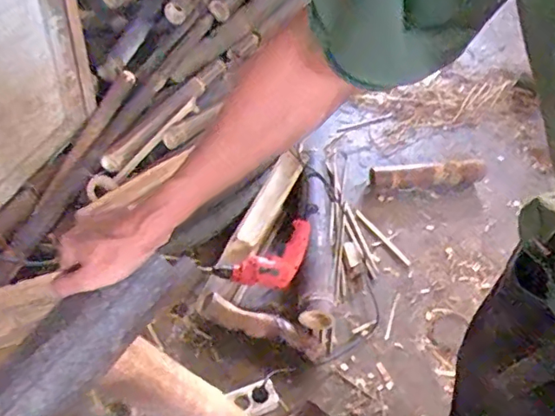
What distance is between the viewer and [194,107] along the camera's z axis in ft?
5.290

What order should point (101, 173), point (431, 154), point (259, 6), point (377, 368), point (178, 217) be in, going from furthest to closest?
point (259, 6) → point (431, 154) → point (101, 173) → point (377, 368) → point (178, 217)

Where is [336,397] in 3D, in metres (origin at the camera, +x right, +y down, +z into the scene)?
(0.127, 0.412, 1.172)

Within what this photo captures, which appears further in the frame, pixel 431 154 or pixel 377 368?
pixel 431 154

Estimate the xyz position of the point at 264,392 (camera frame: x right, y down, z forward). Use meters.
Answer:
(-0.028, 0.383, 1.116)

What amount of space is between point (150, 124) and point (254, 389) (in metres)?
0.767

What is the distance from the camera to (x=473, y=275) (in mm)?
1430

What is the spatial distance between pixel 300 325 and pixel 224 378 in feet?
0.704

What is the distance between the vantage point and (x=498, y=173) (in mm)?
1734

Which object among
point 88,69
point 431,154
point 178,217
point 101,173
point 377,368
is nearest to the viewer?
point 178,217

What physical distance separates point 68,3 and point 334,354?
102.6 centimetres

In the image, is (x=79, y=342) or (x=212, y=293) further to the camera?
(x=212, y=293)

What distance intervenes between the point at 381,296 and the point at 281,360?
1.020 ft

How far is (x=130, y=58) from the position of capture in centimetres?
163.8

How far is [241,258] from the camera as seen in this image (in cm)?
131.3

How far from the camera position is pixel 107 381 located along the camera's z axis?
0.523m

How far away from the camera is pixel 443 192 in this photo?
1589 mm

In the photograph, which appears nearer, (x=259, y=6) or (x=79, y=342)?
(x=79, y=342)

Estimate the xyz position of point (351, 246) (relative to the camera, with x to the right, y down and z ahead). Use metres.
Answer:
(0.195, 0.102, 1.421)

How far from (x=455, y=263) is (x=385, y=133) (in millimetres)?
516

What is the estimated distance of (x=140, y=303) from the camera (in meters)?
0.510

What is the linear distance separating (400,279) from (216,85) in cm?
85.1

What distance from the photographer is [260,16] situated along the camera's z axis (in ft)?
6.602
